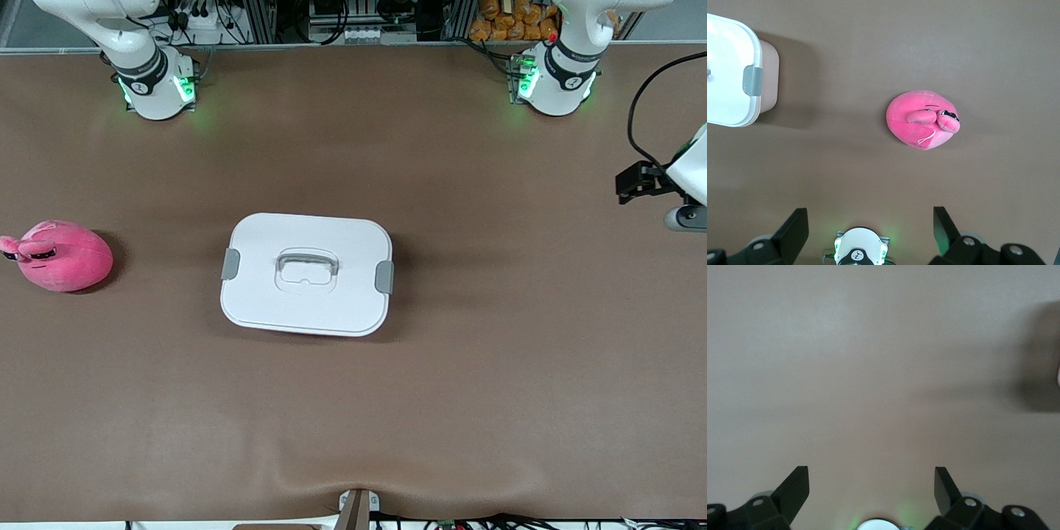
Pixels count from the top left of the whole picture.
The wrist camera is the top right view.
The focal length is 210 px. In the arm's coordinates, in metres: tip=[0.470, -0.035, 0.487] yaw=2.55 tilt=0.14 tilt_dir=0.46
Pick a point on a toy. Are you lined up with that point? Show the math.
Toy: at (919, 119)
Going straight down, the gripper lands at: (889, 120)
Offset right in the picture ≈ 0.067 m
Offset up in the picture ≈ 0.021 m
Picture right, in the arm's axes = (cos(yaw), sin(yaw)) = (cos(2.55), sin(2.55)) = (-0.830, 0.558)
Picture up, in the arm's axes = (-sin(yaw), cos(yaw)) = (-0.558, -0.830)
Move = offset right * picture right + offset up * picture up = 0.067 * (-0.830, 0.558) + 0.021 * (-0.558, -0.830) = (-0.067, 0.020) m
Goal = tip + move = (0.470, -0.035) + (-0.067, 0.020) = (0.403, -0.015) m
Distance to move = sqrt((-0.067)^2 + 0.020^2) = 0.070 m
Lined up (within 0.02 m)? 0.070 >= 0.02, so no
